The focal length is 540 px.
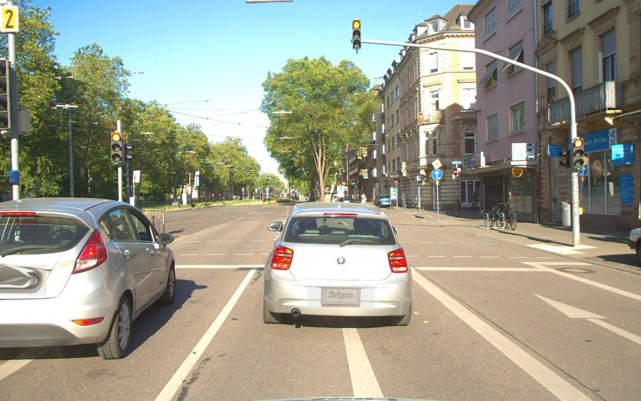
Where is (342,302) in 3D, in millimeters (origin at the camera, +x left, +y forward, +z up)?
(-195, 6365, -1183)

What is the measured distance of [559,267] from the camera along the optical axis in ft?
38.7

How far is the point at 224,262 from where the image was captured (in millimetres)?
12073

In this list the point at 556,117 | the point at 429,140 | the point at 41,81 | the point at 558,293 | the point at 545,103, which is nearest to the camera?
the point at 558,293

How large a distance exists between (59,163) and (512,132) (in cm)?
4417

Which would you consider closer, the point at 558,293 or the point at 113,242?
the point at 113,242

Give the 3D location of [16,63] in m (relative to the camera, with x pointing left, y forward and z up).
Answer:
(5.20, 9.06, 2.13)

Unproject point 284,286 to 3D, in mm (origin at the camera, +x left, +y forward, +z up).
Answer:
(450, 5838, -923)

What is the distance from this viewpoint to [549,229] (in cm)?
2206

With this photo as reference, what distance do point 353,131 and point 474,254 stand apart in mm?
50368

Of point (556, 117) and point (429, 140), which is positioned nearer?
point (556, 117)

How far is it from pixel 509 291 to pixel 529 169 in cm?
2017

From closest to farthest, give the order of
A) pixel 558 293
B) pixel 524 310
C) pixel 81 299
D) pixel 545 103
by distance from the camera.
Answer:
pixel 81 299 → pixel 524 310 → pixel 558 293 → pixel 545 103

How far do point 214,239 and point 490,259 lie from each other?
358 inches

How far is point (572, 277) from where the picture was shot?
10523 millimetres

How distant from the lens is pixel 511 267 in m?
11.7

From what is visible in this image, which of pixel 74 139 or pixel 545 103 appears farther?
pixel 74 139

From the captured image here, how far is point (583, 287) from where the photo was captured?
9.32 meters

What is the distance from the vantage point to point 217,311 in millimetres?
6999

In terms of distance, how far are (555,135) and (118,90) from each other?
49652 mm

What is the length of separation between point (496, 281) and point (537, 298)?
1.58 meters

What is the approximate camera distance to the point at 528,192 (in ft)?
92.3

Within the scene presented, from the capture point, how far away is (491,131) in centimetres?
3368
